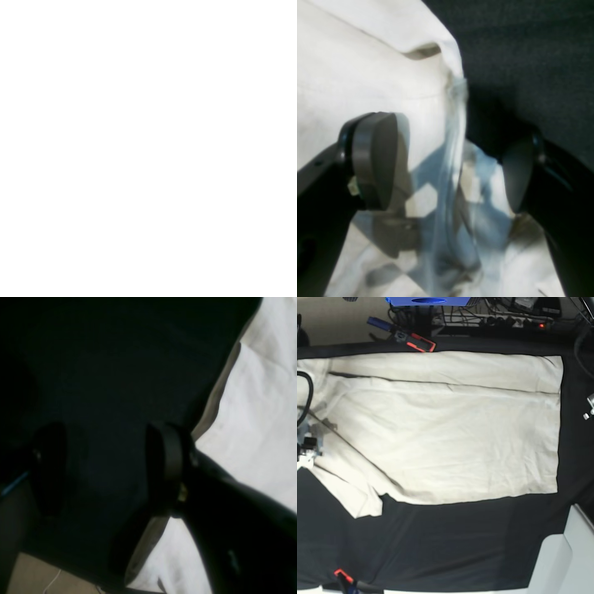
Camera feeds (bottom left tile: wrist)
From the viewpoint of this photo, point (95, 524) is 186 millimetres away.
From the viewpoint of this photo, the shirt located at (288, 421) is 219 millimetres away.
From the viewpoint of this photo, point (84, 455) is 179 millimetres away.
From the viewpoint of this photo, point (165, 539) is 196 millimetres away.
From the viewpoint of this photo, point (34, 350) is 164 millimetres away.
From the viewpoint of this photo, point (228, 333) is 200 millimetres away.
